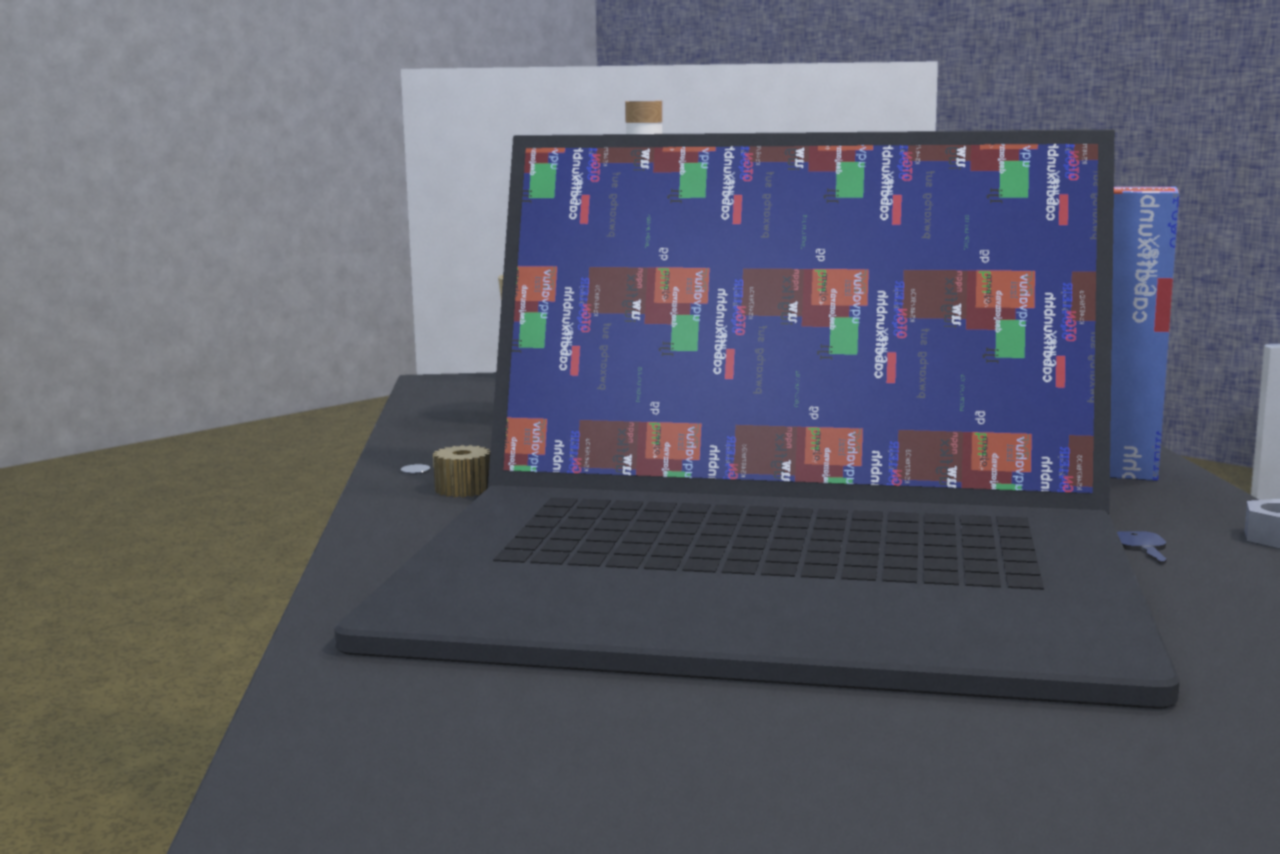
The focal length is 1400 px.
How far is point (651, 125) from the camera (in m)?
1.110
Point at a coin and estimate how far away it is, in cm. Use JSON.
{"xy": [415, 469], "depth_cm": 90.5}
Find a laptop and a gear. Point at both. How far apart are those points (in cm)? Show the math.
Laptop: at (798, 423), depth ≈ 79.8 cm
Gear: at (461, 471), depth ≈ 84.3 cm
Offset in the image plane ≈ 20.0 cm
Depth offset = 84.3 - 79.8 = 4.5 cm
Distance = √(offset in the image plane² + depth offset²) = √(20.0² + 4.5²) = 20.5 cm
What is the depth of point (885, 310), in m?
0.798
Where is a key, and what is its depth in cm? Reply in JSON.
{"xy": [1144, 543], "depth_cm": 73.3}
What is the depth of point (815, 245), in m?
0.810
